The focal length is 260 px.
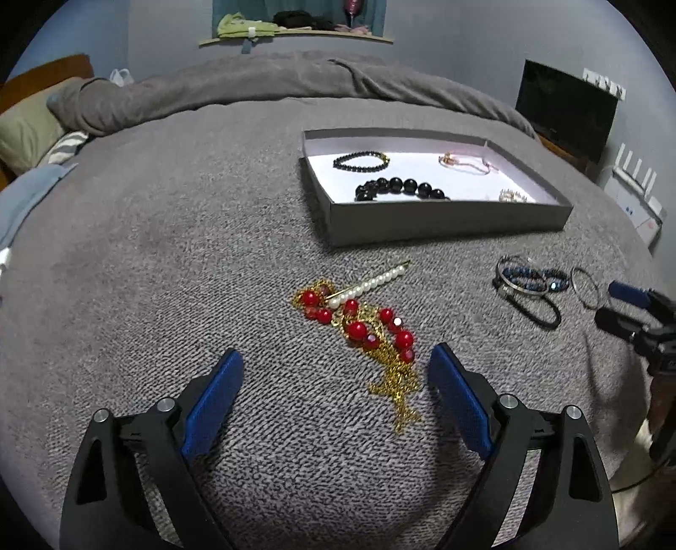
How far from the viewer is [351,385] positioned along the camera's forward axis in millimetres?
111

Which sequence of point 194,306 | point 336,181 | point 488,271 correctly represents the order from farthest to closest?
point 336,181 → point 488,271 → point 194,306

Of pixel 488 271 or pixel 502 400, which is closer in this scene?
pixel 502 400

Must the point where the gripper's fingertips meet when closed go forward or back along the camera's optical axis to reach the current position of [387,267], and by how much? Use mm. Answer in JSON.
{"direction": "forward", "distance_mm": 40}

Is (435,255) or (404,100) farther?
(404,100)

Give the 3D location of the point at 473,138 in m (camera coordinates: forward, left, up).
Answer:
(0.317, -0.207, 0.216)

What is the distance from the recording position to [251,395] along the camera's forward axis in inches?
4.07

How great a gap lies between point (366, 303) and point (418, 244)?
0.228 ft

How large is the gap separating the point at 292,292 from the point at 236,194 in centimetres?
14.1

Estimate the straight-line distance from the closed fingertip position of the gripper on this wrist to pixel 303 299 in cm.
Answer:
3.4

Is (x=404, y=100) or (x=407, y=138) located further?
(x=404, y=100)

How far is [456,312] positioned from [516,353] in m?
0.046

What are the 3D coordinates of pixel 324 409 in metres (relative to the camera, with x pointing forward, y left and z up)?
(0.102, 0.006, -0.056)

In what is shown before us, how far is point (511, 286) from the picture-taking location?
0.157 metres

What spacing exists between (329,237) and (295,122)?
360 millimetres

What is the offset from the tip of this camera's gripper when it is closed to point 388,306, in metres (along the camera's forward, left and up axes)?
(0.016, -0.029, 0.020)

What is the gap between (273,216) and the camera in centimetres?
21.0

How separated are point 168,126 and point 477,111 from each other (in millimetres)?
934

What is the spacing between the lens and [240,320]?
0.134 meters

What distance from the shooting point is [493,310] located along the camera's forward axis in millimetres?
144

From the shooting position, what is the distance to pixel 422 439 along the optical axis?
9.3 centimetres

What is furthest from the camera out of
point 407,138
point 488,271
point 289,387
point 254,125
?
point 254,125

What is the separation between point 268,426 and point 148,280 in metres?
0.136

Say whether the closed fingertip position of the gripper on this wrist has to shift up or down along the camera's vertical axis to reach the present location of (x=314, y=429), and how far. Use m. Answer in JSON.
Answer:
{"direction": "down", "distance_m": 0.027}

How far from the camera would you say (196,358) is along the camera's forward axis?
0.113 m

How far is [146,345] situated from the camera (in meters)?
0.113

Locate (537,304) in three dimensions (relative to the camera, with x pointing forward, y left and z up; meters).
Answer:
(0.148, -0.145, -0.018)
